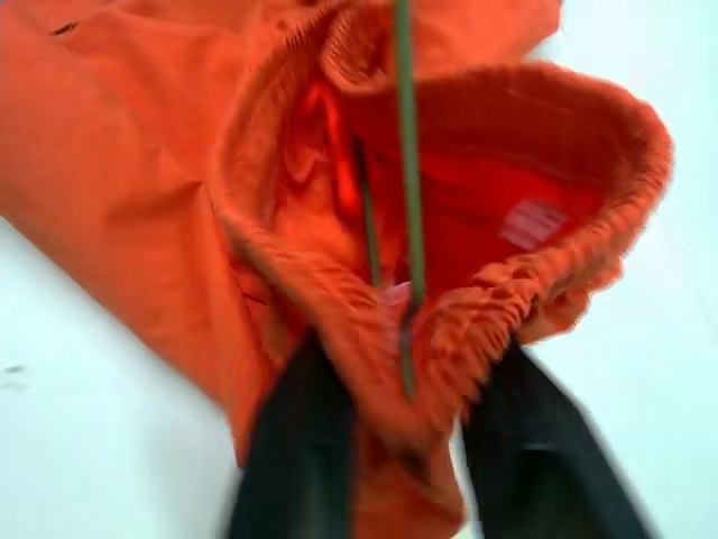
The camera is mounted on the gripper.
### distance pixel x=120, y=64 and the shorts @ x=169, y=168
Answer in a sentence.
A string stretched from pixel x=120, y=64 to the shorts @ x=169, y=168 would measure 50 millimetres.

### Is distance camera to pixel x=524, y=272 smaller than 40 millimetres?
no

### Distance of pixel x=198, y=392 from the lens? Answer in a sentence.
From the viewpoint of this photo, pixel x=198, y=392 is 166 millimetres away.

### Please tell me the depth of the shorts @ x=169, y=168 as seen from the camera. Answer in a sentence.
The distance between the lens and the shorts @ x=169, y=168 is 146 millimetres.

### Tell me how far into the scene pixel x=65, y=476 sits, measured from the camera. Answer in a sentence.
The distance between the lens and pixel x=65, y=476 is 146 millimetres.

